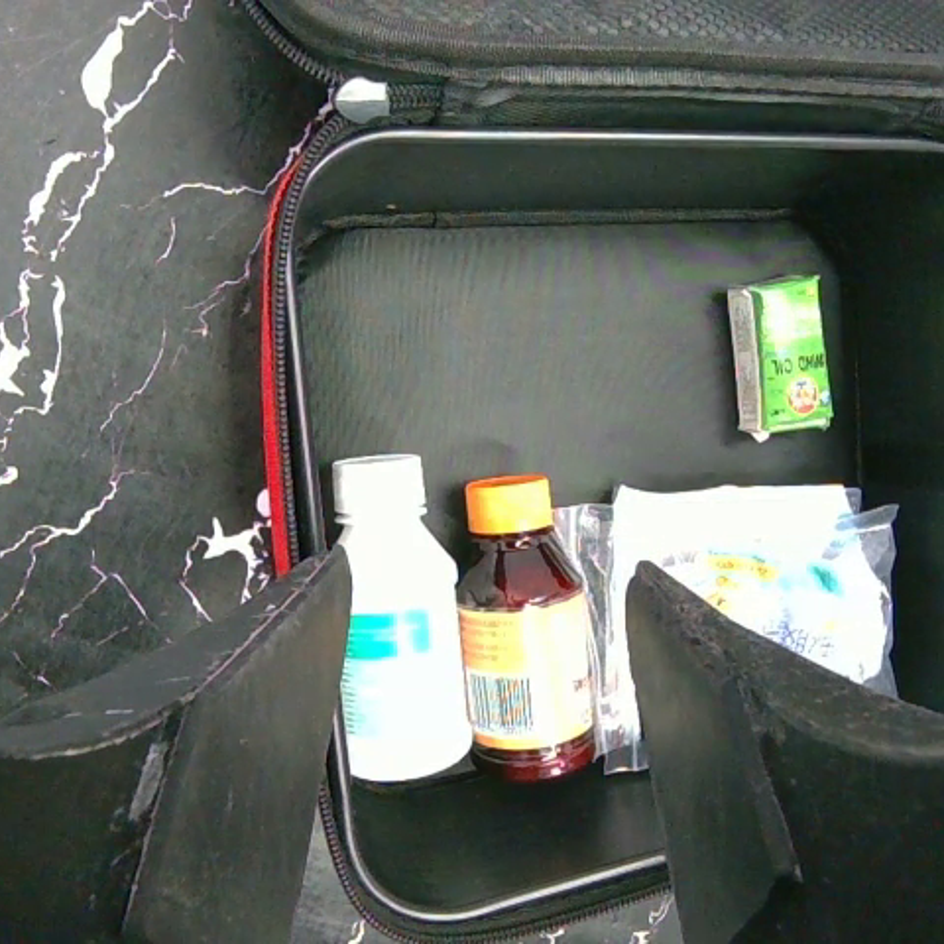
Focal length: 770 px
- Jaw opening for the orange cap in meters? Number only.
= 0.019
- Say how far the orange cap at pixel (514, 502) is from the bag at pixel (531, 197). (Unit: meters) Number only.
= 0.104
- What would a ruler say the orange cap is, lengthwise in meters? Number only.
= 0.027
